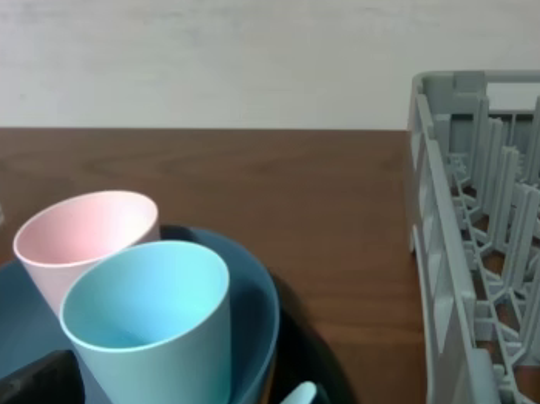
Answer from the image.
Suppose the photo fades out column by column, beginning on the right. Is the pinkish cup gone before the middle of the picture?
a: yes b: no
b
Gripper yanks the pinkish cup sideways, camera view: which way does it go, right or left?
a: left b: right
b
